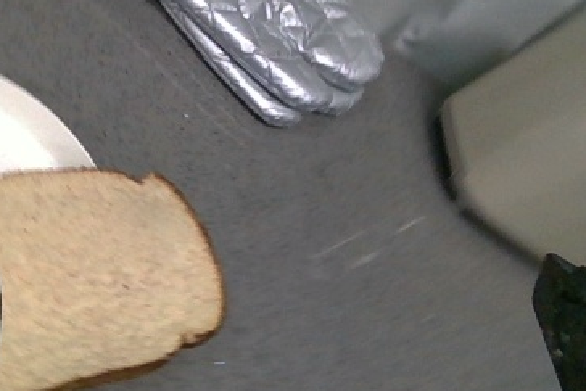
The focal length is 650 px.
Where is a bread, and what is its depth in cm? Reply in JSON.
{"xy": [102, 259], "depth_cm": 30.4}
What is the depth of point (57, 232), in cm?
30.0
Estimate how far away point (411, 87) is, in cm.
67.1
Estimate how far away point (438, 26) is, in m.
0.669
